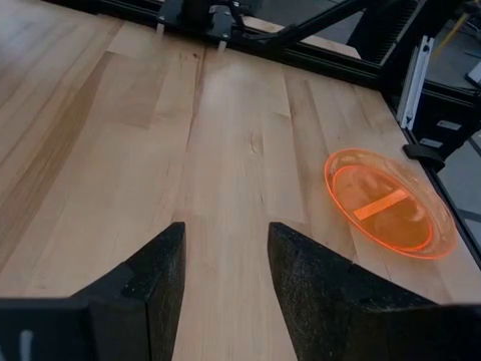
1. You're trying to reach the orange plate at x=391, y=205. Move left or right?
a. right
b. left
a.
2. How far past the fingertips, in the pointing direction, is the orange plate?
a. 253 millimetres
b. 72 millimetres
c. 135 millimetres
a.
